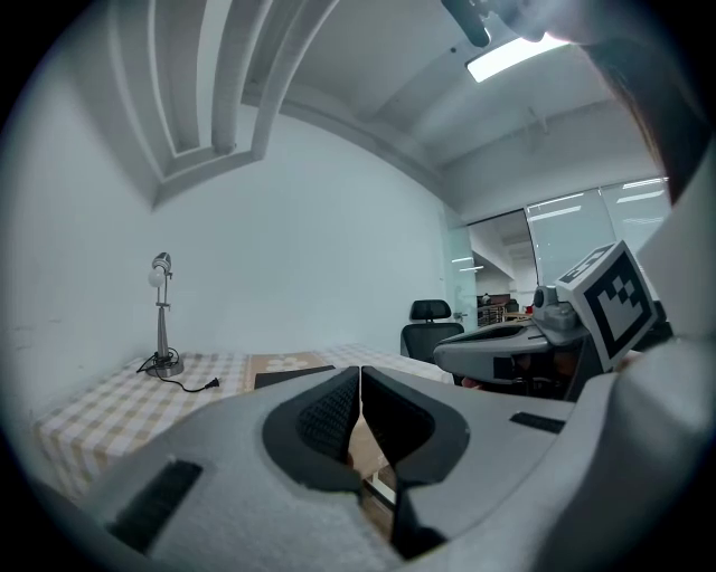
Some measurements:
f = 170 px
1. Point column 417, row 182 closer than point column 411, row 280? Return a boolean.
False
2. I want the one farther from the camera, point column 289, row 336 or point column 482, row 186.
Point column 482, row 186 lies farther out.
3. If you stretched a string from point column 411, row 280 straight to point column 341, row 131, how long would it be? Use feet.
Just about 5.6 feet.
